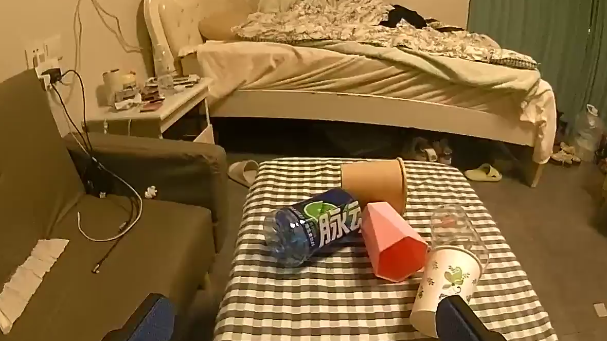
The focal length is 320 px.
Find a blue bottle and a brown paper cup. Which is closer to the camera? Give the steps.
Blue bottle: at (312, 224), depth ≈ 35.9 cm
Brown paper cup: at (369, 180), depth ≈ 42.2 cm
Comparison: 35.9 < 42.2
Closer to the camera: blue bottle
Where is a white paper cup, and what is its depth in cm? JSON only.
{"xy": [452, 271], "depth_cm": 29.7}
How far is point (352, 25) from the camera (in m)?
1.45
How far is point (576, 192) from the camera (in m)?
1.51
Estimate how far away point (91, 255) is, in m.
0.65
